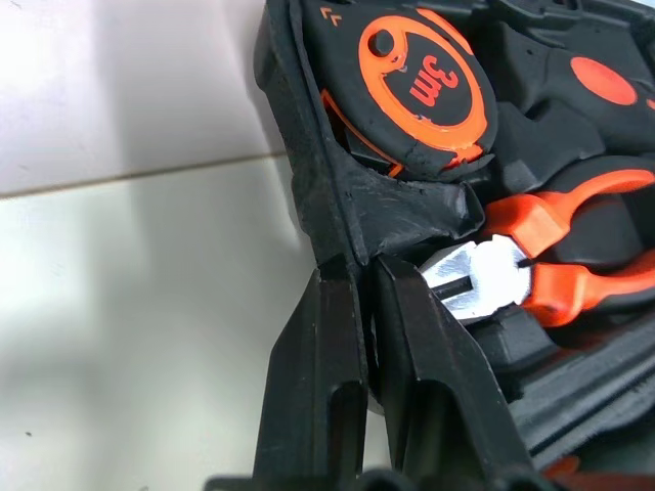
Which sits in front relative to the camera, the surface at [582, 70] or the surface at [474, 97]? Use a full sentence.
From the camera's viewpoint, the closer of the surface at [582, 70] and the surface at [474, 97] is the surface at [474, 97].
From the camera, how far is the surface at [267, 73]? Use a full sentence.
The range from the camera to the surface at [267, 73] is 10.1cm.
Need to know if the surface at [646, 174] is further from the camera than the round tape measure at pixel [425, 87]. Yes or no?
Yes
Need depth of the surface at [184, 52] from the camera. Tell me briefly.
The camera is separated from the surface at [184, 52] by 11.4cm.
